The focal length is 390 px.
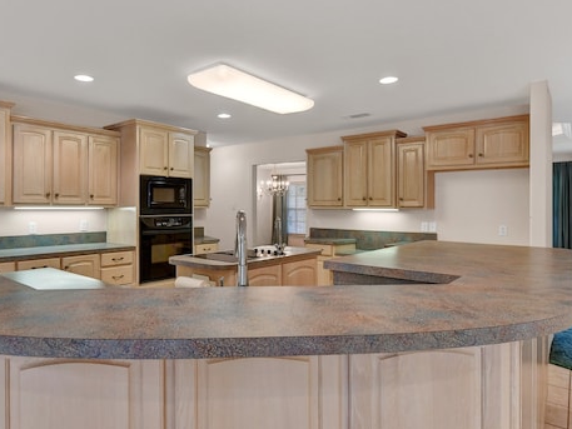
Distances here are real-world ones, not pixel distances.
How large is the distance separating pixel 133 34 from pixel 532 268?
101 inches

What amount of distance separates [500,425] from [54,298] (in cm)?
134

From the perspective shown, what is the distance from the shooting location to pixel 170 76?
315cm

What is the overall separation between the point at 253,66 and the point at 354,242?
3.05 metres

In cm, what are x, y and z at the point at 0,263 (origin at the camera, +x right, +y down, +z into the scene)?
(-239, 41, 304)

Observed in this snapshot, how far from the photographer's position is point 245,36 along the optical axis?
245 centimetres

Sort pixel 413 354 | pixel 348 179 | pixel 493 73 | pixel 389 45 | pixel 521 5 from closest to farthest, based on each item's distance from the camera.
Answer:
1. pixel 413 354
2. pixel 521 5
3. pixel 389 45
4. pixel 493 73
5. pixel 348 179

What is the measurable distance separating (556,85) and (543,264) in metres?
2.35

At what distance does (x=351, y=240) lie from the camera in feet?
17.2

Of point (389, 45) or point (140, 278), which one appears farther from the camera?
point (140, 278)

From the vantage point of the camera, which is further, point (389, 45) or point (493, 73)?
point (493, 73)

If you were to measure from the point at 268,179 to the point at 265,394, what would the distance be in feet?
26.9

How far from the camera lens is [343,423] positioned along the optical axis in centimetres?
103

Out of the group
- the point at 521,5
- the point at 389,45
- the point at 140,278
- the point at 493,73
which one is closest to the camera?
the point at 521,5

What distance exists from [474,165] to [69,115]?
4.38 meters

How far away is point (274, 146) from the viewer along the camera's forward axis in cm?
634

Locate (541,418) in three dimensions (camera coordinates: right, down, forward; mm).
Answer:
(1329, 1072, 2256)

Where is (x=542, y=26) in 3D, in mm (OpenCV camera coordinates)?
(1522, -1130, 2492)

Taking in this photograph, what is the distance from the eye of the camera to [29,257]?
128 inches

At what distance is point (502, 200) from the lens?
4579mm

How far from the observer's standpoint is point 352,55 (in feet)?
9.39

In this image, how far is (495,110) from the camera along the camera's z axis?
4510 millimetres
